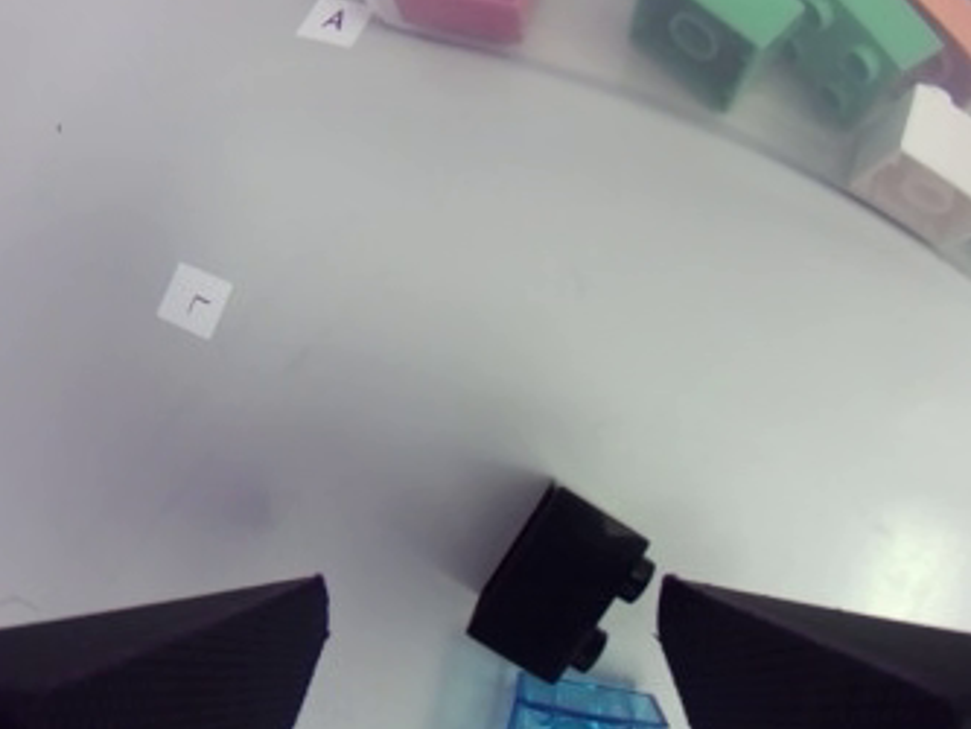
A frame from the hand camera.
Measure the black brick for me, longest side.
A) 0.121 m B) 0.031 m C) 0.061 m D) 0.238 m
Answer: B
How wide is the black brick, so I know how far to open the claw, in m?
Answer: 0.020 m
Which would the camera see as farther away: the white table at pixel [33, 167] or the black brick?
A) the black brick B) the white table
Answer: B
